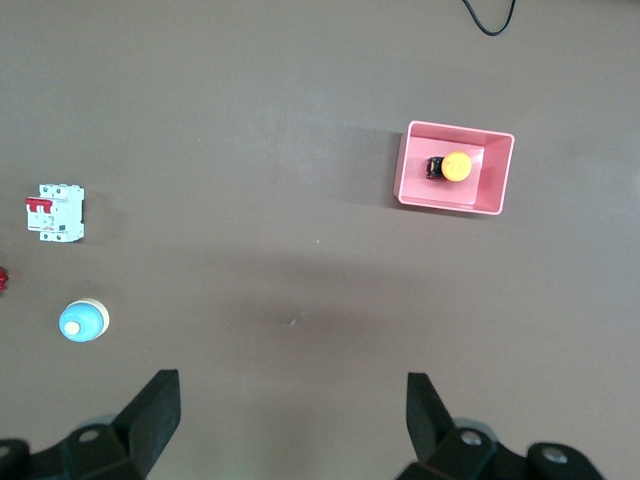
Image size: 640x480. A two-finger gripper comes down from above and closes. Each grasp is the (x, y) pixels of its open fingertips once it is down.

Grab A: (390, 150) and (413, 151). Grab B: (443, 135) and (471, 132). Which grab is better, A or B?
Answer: A

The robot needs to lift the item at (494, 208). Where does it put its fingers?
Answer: [[463, 149], [468, 120]]

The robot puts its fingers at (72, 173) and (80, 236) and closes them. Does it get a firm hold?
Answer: No

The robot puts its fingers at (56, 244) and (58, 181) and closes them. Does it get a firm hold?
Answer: Yes

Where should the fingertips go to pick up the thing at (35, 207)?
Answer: [[47, 181], [63, 244]]

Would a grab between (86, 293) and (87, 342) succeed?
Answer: Yes

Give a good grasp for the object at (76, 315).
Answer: [[71, 296], [103, 340]]

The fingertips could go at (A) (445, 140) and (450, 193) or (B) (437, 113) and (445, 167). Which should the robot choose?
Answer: A

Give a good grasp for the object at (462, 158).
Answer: [[446, 146], [450, 188]]

